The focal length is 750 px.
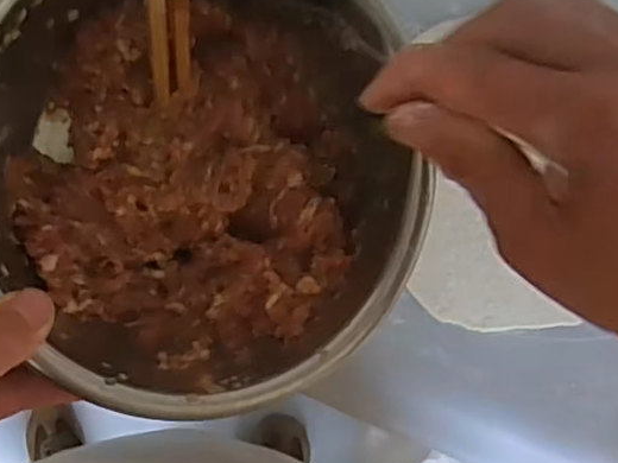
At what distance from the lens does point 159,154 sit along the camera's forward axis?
32.6 cm

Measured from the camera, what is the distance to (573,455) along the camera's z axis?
18.12 inches

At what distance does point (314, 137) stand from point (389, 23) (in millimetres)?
72

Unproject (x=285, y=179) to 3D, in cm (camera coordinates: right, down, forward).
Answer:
(-1.2, -2.2, 33.0)

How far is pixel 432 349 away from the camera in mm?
440

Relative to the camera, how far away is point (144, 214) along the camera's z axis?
1.076 feet

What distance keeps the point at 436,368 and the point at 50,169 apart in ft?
0.797

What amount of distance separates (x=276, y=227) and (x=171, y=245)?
1.89 inches

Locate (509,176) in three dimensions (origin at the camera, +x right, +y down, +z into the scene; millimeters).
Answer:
(58, -16, 243)

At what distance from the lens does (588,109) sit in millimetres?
216

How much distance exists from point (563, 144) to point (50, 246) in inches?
8.04

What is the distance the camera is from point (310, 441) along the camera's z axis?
1.242m

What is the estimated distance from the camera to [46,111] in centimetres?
34.2

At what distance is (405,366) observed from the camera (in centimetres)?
44.0

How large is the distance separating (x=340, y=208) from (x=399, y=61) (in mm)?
116

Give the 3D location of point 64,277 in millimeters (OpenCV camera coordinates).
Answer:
(-108, 20, 317)

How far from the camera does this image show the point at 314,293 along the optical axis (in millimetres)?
336
